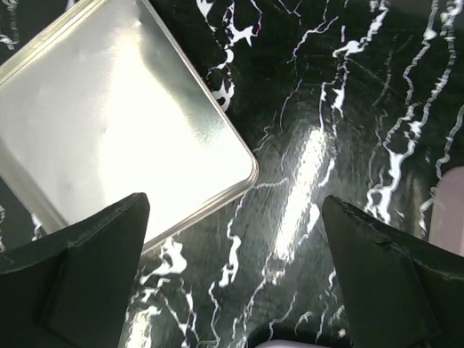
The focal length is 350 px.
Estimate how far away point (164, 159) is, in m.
0.290
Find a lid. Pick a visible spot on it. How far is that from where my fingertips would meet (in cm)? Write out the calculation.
Where the fingertips would meet: pixel (236, 204), depth ~ 14.9 cm
Lid: pixel (100, 115), depth ~ 28.3 cm
Forward = object depth - fingertip depth = 28.3 - 14.9 = 13.4 cm
Right of the fingertips ~ -11.3 cm
Down from the fingertips ~ -5.5 cm
Straight-line distance = sqrt(forward**2 + right**2 + down**2) = sqrt(13.4**2 + (-11.3)**2 + (-5.5)**2) = 18.4 cm
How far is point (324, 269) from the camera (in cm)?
30.8
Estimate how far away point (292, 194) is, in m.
0.292
